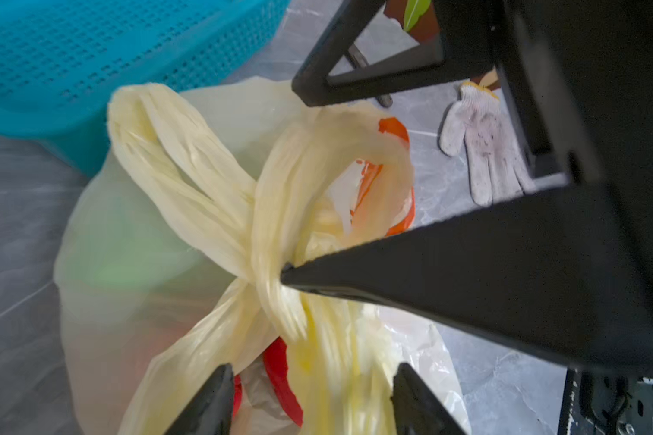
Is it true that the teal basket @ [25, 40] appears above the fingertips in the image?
yes
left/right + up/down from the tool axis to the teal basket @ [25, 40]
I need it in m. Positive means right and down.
(-0.276, -0.105)
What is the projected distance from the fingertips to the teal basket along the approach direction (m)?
0.259
